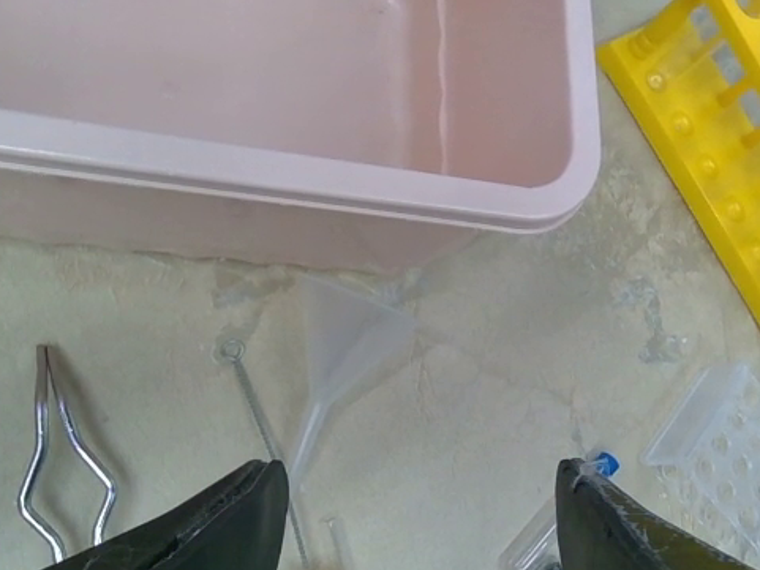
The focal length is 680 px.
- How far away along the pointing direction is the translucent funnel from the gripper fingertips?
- Around 15.9 cm forward.
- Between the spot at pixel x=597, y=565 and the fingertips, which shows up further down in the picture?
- The spot at pixel x=597, y=565 is further down in the picture.
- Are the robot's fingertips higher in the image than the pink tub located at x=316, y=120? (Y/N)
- N.
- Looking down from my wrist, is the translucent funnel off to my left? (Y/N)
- Y
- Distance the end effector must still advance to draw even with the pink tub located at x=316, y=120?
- It's 24.5 cm.
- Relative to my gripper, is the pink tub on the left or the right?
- The answer is left.
